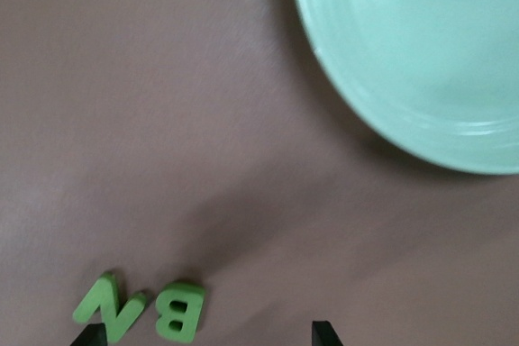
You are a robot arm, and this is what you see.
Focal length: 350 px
**If the hand sits mid-frame, which side of it, left or right, has less room to spare because of the green zigzag letter?
A) left B) right**
A) left

**Should someone behind the camera, looking the same way, grab the mint green plate near (422, 56) with their left or right hand if they want to reach across their body?
A) right B) left**
B) left

